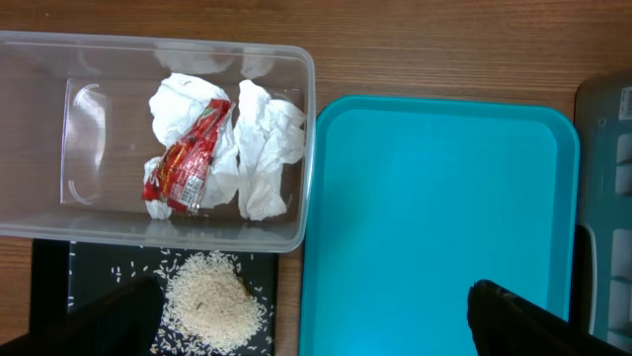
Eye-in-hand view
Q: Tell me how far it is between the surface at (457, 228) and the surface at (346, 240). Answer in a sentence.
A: A string stretched from the surface at (457, 228) to the surface at (346, 240) would measure 0.132 m.
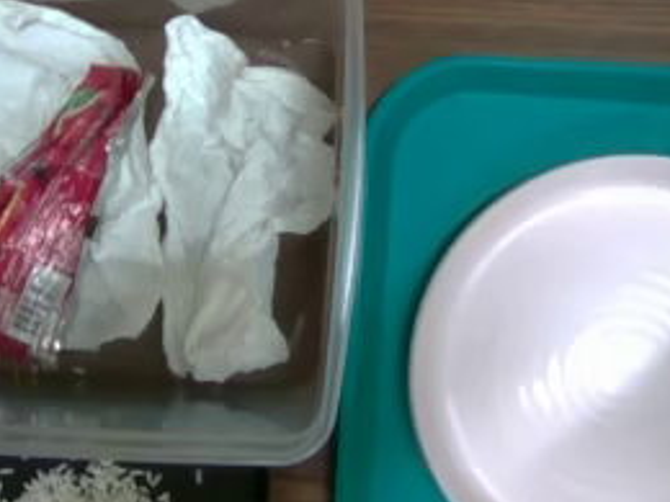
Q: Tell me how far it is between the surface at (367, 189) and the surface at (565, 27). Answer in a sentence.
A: A string stretched from the surface at (367, 189) to the surface at (565, 27) would measure 0.118 m.
